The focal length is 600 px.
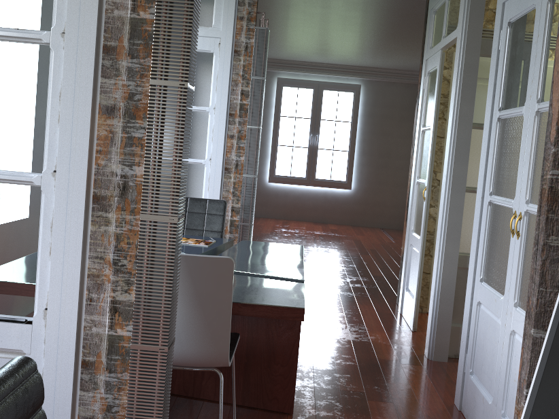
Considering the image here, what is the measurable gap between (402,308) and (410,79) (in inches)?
274

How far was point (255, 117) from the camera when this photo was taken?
15.9ft

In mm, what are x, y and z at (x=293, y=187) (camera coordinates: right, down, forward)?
(267, -418, 11497)

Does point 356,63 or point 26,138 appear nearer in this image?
point 26,138

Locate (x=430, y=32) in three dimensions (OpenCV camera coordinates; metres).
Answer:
(1.26, -1.48, 4.95)

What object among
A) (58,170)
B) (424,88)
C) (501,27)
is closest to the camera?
(58,170)

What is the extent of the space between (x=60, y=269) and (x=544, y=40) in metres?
2.11

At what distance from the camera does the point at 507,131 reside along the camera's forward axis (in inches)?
115

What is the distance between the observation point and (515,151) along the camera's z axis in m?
2.79

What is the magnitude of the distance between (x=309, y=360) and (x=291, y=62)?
8.18 metres

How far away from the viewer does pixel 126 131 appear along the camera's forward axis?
180 cm

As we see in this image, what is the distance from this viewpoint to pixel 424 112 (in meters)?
4.96

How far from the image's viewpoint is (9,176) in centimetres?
185

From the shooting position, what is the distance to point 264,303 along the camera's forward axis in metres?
2.59

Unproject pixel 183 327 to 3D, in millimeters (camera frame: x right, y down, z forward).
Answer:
(-359, 441, 2274)

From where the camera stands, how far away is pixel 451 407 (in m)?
3.32

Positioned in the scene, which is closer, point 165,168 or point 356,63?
point 165,168

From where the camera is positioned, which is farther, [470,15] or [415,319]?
[415,319]

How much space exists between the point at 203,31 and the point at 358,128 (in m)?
6.85

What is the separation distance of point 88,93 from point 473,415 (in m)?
2.42

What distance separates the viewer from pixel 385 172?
449 inches

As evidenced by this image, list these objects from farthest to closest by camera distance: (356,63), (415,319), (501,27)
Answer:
(356,63) > (415,319) > (501,27)

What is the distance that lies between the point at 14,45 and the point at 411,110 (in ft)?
33.2
